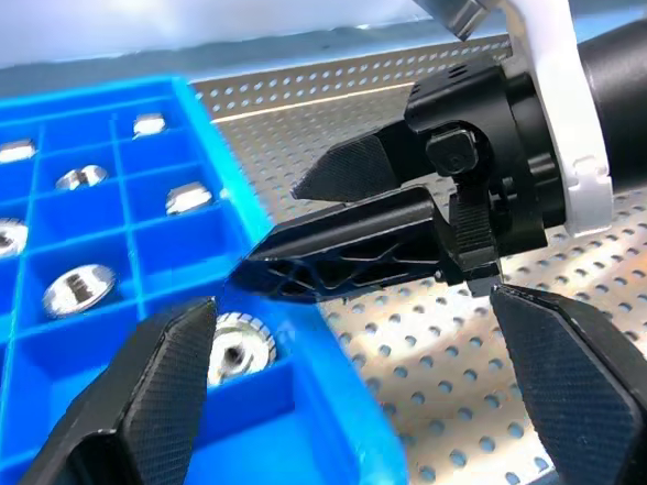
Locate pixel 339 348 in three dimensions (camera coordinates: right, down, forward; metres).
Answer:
(0.006, 0.038, 0.155)

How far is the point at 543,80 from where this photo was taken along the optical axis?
0.372 ft

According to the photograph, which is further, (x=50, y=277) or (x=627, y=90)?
(x=50, y=277)

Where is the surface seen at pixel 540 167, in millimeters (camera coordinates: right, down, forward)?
(59, -20, 120)

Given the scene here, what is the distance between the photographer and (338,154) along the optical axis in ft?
0.640

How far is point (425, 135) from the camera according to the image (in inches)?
5.31

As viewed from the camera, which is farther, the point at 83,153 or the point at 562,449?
the point at 83,153

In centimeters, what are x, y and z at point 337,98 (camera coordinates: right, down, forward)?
(1.6, -16.8, 50.7)

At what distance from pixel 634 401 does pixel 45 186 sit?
31.6cm

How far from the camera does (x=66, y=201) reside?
0.857 ft

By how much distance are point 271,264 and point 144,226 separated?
132 mm

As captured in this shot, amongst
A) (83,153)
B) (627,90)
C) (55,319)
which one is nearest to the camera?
(627,90)

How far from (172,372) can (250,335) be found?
0.370 ft

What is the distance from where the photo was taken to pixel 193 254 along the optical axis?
257 millimetres

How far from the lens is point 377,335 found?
249 millimetres

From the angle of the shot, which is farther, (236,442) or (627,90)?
(236,442)

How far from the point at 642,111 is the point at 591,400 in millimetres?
81

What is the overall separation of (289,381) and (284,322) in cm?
2.6

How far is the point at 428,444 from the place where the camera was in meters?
0.202

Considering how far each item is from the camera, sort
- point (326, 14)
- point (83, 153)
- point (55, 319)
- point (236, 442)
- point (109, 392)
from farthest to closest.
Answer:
1. point (326, 14)
2. point (83, 153)
3. point (55, 319)
4. point (236, 442)
5. point (109, 392)

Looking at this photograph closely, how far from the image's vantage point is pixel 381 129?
0.173 m

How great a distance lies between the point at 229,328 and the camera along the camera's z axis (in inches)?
7.47
